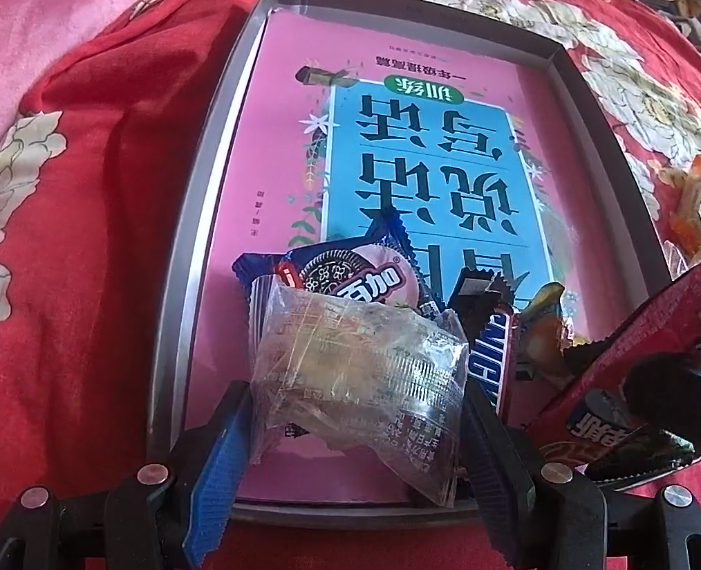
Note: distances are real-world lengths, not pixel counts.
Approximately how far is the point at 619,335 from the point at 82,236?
0.217m

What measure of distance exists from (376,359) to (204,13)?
0.259 metres

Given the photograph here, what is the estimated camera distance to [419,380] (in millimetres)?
104

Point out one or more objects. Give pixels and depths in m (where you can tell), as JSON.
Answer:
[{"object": "Oreo packet", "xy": [361, 277], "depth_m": 0.152}, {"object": "grey tray", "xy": [202, 194], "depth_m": 0.165}, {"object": "clear-wrapped pastry", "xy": [354, 360]}]

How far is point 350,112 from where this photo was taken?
223 mm

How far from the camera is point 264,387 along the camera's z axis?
101 millimetres

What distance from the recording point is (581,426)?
0.359 ft

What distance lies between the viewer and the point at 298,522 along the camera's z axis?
0.113 meters

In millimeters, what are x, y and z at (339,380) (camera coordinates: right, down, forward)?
(-3, 22, 99)

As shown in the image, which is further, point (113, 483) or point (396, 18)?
point (396, 18)

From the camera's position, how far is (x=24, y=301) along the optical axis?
15.0 centimetres

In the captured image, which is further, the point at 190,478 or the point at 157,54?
the point at 157,54

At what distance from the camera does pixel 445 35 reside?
26.8 centimetres

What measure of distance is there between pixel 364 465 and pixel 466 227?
12.0cm

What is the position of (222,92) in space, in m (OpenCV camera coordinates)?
(-0.061, -0.090, 0.180)

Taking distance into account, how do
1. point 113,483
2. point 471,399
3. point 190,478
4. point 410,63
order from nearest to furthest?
point 190,478, point 471,399, point 113,483, point 410,63

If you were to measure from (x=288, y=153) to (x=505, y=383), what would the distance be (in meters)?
0.145

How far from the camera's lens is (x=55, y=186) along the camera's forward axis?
18.4 cm
